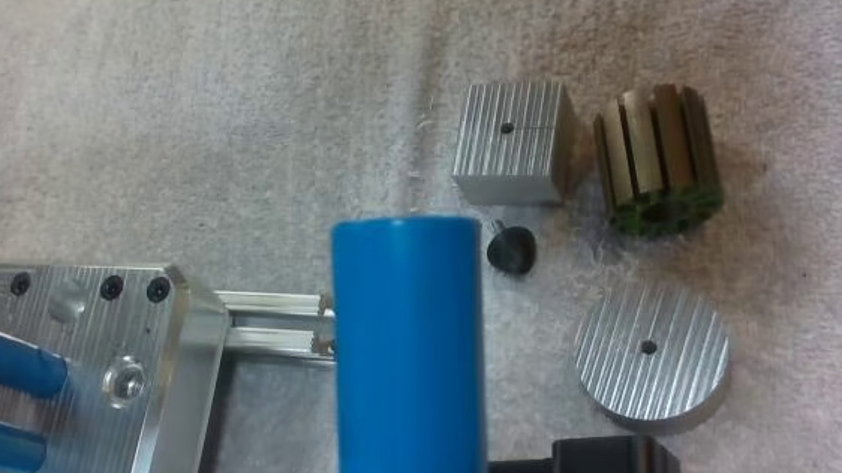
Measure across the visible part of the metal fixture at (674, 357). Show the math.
Physical size ≈ 5.0 cm
Opposite edges: (576, 357), (728, 357)
Apparent size = 728 − 576 = 152 px
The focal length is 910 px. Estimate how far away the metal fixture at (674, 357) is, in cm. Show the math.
Depth = focal length × physical size ÷ apparent size = 910 × 5.0 ÷ 152 = 29.9 cm
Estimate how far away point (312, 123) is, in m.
0.407
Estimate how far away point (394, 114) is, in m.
0.393
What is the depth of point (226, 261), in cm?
39.9
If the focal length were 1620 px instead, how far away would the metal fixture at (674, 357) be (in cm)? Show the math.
Depth = focal length × physical size ÷ apparent size = 1620 × 5.0 ÷ 152 = 53.3 cm
